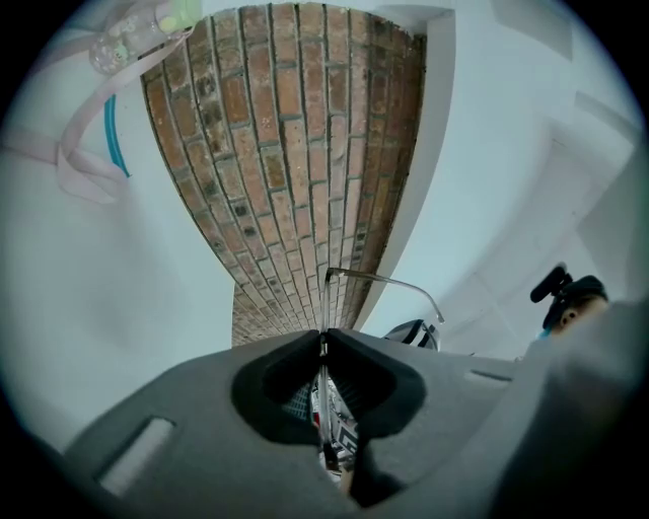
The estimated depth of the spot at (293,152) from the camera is 34.7 centimeters.
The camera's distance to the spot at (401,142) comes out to 39.4 centimeters.
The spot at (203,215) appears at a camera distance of 37.7 centimeters.
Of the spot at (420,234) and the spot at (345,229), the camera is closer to the spot at (420,234).
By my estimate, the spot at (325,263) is 71.2 centimeters from the camera.
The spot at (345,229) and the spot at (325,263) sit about 19.4 centimeters from each other.
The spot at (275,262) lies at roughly 60.7 centimeters from the camera.
